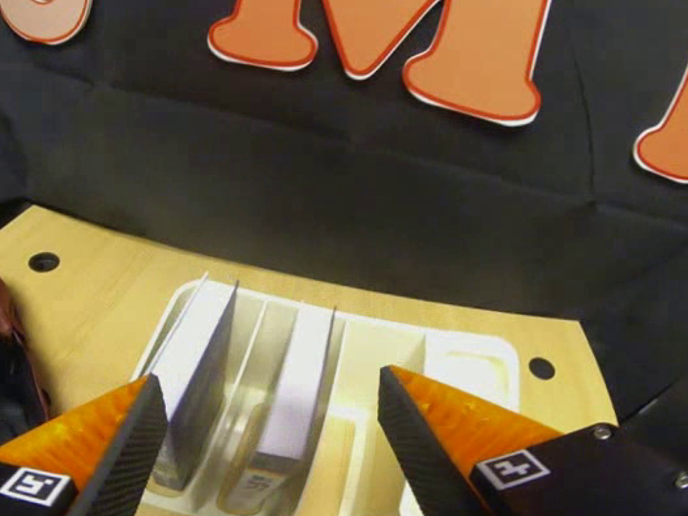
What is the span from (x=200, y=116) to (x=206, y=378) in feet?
1.144

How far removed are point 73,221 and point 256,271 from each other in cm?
37.2

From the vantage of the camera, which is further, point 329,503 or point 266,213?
point 266,213

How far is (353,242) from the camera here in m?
0.590

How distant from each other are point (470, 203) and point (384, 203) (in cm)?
11.0

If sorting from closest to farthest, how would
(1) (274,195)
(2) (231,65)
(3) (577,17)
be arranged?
1. (3) (577,17)
2. (2) (231,65)
3. (1) (274,195)

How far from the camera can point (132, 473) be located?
0.095m

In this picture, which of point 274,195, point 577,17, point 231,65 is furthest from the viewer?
point 274,195

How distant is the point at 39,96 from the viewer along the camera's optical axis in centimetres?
46.1

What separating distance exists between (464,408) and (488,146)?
387mm

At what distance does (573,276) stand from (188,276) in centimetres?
61.3

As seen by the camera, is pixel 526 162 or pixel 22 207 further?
pixel 22 207

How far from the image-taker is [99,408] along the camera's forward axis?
112 mm

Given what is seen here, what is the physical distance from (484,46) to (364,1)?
0.128 metres

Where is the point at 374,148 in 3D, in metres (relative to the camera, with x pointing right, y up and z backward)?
(0.037, 0.139, -0.463)

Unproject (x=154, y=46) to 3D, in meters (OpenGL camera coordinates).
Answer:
(-0.211, 0.276, -0.392)

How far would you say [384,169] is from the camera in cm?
48.3

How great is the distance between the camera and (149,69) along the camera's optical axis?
416 millimetres

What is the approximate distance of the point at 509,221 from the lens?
1.707ft

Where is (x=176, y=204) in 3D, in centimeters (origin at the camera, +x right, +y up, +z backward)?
(-24.5, 8.7, -58.1)

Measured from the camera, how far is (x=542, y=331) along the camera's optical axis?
689mm

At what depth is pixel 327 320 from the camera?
1.059 feet

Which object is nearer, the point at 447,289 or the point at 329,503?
the point at 329,503
